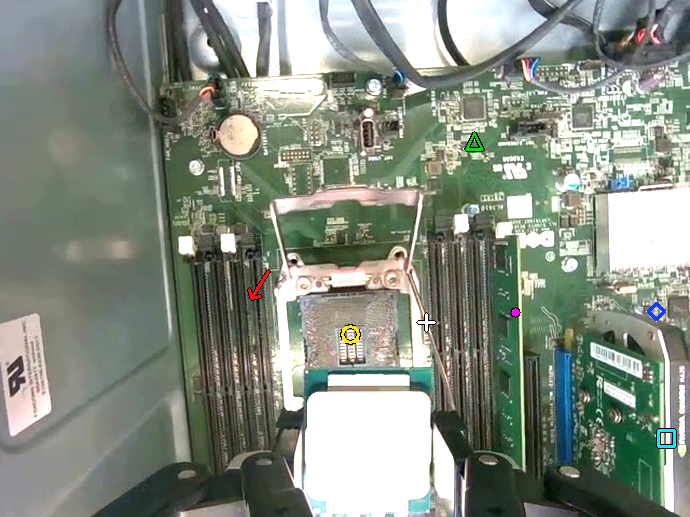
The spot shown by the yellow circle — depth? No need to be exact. 23 centimetres
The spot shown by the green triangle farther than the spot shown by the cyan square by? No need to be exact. 6 centimetres
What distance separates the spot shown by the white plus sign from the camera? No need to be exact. 23 centimetres
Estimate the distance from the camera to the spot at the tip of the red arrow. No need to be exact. 23 centimetres
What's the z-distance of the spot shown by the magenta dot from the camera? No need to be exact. 20 centimetres
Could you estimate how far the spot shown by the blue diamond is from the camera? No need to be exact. 24 centimetres
